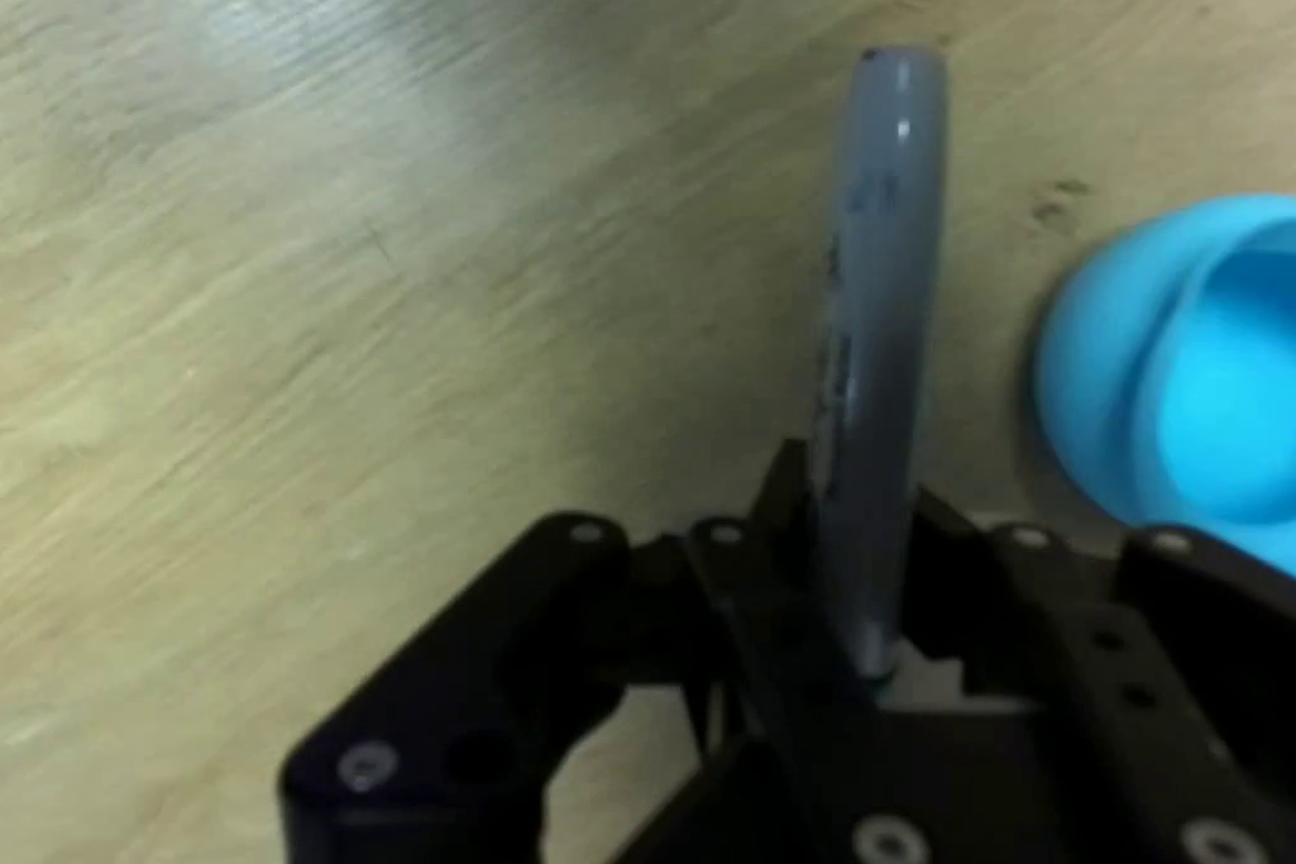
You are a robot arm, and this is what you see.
Should a centred tool travel away from or towards the right side of the frame to grab the cup? Answer in JSON.
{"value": "towards"}
In a left-right mirrored copy of this photo, which side shows the cup, left or right? Answer in JSON.
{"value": "left"}
